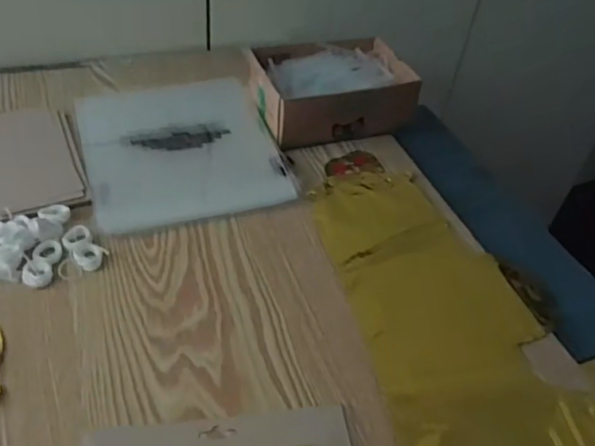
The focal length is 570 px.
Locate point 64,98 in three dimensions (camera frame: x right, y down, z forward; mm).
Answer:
(-298, -160, 706)

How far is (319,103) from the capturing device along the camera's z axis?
0.664 meters

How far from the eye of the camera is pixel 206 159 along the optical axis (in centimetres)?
63.6

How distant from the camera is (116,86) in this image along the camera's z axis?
2.400 ft

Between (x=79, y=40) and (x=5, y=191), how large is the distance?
24.1cm

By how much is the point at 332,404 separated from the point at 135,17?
1.794 ft

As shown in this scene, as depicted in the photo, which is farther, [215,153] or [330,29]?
[330,29]

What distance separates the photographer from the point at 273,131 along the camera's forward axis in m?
0.672

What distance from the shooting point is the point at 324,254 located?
0.564 meters

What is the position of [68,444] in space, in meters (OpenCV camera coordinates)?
(-0.165, 0.158, 0.408)

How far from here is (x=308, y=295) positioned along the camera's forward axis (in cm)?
52.6

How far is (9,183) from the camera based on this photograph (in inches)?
23.64

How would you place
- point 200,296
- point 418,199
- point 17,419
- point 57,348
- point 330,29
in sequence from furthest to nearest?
point 330,29
point 418,199
point 200,296
point 57,348
point 17,419

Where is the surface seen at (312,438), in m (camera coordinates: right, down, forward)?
(0.010, 0.159, 0.427)

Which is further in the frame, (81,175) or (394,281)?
(81,175)

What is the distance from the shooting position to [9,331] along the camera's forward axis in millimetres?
468

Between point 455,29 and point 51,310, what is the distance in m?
0.817

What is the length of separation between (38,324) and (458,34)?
838mm

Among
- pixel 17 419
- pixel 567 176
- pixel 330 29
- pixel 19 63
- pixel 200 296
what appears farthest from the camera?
pixel 567 176

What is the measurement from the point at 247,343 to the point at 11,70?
1.720 ft

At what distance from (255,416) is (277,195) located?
24.3 cm

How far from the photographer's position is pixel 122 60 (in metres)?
0.802

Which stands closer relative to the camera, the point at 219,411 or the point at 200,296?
the point at 219,411
